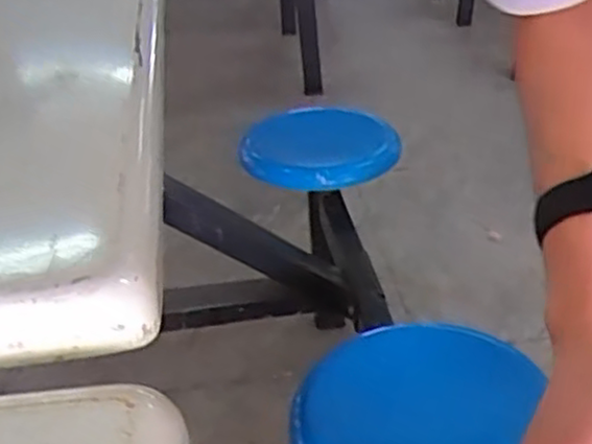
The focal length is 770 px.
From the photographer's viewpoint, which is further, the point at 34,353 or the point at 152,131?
the point at 152,131

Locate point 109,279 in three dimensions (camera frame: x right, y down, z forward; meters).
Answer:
(-0.102, 0.032, 0.437)

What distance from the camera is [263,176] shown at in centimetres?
137.7

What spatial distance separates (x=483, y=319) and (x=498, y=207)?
0.427m

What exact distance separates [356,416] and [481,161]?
145.2 cm

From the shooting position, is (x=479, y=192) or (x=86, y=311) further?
(x=479, y=192)

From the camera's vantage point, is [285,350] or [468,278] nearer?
[285,350]

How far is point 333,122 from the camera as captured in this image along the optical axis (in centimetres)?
151.6

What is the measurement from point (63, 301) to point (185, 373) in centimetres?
94.7

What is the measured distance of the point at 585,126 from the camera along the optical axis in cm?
43.9

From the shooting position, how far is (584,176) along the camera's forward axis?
1.379 feet

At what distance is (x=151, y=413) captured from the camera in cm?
38.1

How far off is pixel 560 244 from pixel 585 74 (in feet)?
0.348

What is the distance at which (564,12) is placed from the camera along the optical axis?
18.07 inches

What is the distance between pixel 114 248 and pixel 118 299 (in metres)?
0.043

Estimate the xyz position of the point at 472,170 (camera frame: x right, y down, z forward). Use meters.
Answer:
(0.496, -0.144, 2.134)

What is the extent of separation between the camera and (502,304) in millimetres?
1582

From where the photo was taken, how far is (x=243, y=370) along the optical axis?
1418mm

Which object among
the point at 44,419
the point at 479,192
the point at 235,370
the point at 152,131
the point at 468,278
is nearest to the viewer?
the point at 44,419

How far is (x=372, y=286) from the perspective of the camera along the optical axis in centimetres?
112.5

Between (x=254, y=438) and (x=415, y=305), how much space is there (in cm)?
49.5

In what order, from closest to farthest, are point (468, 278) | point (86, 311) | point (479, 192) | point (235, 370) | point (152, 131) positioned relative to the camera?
point (86, 311)
point (152, 131)
point (235, 370)
point (468, 278)
point (479, 192)

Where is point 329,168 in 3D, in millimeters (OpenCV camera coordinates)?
(59, -92, 1342)
